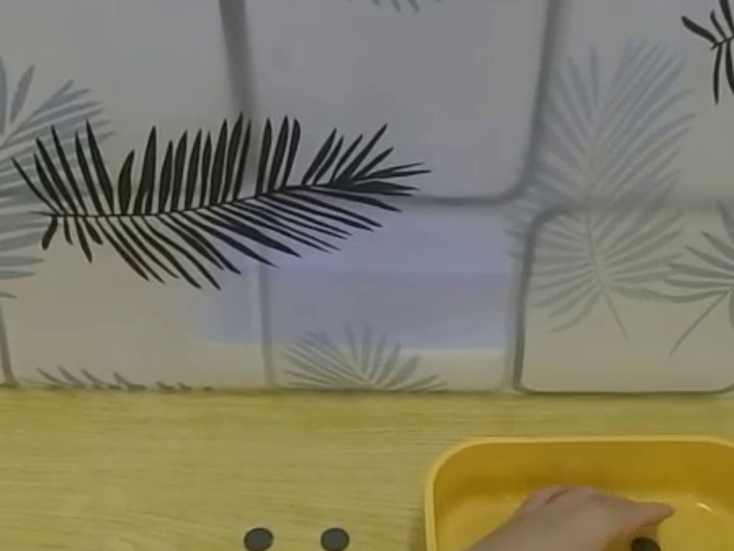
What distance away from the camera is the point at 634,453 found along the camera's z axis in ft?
1.890

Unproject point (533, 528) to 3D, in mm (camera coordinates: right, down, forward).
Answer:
(98, 165, 483)

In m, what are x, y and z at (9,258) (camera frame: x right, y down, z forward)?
(-0.257, -0.012, 0.642)

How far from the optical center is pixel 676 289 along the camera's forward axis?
2.076 feet

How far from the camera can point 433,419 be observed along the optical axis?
0.679m

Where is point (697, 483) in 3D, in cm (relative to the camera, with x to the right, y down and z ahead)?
(23.5, 16.4, 57.4)

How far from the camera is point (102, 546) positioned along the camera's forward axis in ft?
1.893

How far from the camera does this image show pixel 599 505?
0.501 m

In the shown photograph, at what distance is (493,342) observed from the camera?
2.144 ft

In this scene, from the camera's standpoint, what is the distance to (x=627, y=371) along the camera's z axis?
67.1 centimetres

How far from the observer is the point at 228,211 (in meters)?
0.609

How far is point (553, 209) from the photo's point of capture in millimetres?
597
